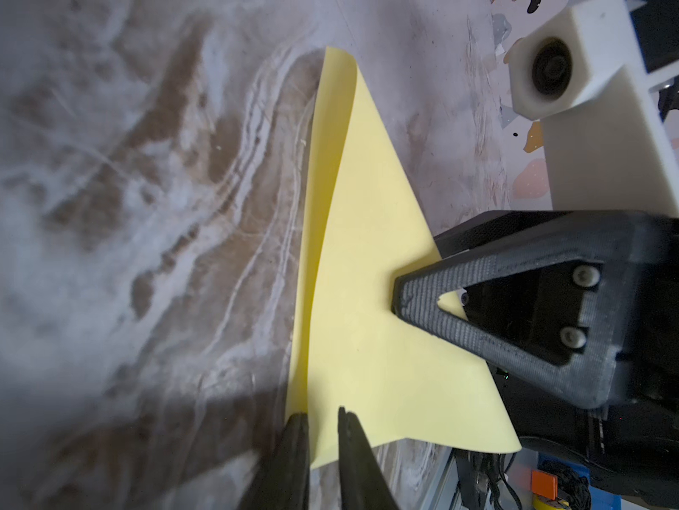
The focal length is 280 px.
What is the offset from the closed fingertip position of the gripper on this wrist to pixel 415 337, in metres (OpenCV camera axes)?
(0.036, -0.022, 0.024)

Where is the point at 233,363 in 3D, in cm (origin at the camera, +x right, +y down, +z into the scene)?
(-3.0, 2.8, 7.7)

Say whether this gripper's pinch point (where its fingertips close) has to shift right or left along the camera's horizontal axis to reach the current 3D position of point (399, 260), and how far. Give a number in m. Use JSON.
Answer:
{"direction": "right", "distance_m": 0.029}

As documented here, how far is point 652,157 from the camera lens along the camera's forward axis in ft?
0.359

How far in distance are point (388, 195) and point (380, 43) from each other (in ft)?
0.285

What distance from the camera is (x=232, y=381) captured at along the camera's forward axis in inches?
3.00

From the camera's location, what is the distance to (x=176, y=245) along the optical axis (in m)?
0.067

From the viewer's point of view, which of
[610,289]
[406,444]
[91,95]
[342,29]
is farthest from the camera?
[406,444]

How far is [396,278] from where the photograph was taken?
0.367ft

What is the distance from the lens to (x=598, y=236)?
0.097m

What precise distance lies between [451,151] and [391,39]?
0.099 m

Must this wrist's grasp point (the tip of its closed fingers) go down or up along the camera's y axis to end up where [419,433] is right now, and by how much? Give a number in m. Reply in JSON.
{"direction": "down", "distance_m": 0.019}

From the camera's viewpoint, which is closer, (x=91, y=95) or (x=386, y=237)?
(x=91, y=95)

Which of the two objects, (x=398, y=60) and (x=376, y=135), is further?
(x=398, y=60)

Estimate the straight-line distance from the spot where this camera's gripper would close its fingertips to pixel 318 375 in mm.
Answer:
15

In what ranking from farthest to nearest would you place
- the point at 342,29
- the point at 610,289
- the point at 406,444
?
the point at 406,444 > the point at 342,29 > the point at 610,289

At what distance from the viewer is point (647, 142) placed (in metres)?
0.109

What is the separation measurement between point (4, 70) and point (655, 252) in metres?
0.168

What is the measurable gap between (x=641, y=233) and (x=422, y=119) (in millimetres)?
127

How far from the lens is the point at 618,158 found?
11.8 centimetres

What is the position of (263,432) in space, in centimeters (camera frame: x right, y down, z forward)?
(-2.3, 5.0, 8.4)

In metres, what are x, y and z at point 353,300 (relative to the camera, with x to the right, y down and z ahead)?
(0.005, 0.016, 0.107)

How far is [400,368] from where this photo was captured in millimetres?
118

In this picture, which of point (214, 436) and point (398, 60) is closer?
point (214, 436)

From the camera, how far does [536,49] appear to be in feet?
0.405

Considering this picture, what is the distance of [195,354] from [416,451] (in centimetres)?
14.9
